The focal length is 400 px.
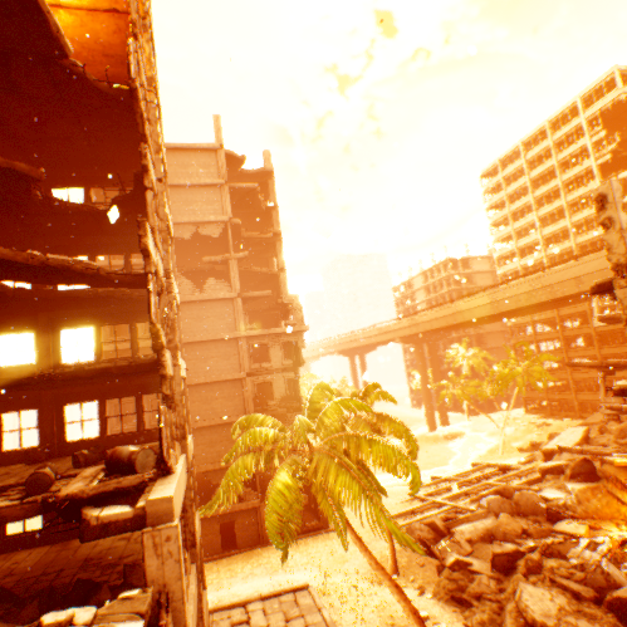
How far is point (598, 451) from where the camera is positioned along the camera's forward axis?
26.3 m

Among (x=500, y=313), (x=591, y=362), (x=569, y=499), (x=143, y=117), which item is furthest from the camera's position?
(x=500, y=313)

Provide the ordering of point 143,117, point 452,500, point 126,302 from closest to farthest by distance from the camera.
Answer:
point 143,117
point 126,302
point 452,500

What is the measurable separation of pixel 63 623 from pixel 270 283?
3752 centimetres

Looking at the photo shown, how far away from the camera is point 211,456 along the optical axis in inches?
1137

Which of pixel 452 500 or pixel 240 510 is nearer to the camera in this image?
pixel 240 510

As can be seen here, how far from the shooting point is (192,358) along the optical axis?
2977cm

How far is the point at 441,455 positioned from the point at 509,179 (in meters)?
46.8

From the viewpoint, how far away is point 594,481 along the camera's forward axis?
26.8 m

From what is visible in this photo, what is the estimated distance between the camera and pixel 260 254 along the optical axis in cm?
4163

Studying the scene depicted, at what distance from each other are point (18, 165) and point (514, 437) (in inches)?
2458

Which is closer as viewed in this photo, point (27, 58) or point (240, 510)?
point (27, 58)

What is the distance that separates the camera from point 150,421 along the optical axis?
28.2 m

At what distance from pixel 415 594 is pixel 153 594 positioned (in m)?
17.1

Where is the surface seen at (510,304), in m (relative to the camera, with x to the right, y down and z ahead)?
(23.09, -0.97, 47.89)

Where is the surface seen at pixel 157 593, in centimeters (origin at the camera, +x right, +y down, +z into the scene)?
(-262, 469, 655)

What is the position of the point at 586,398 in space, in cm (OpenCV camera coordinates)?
(3740, 1183, 5600)

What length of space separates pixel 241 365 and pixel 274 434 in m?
14.5

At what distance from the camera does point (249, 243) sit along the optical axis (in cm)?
3747

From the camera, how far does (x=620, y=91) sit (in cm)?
4880

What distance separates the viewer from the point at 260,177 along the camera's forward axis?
38493 mm

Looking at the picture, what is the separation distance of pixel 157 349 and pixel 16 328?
9.32m

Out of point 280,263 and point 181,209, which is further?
point 280,263
